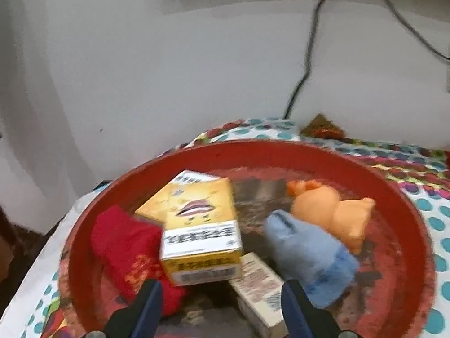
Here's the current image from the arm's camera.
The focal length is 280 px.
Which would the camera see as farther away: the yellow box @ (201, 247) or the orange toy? The orange toy
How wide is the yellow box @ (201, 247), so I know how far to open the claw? ~2.1in
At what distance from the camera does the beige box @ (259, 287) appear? ~7.1in
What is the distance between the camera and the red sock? ~8.2in
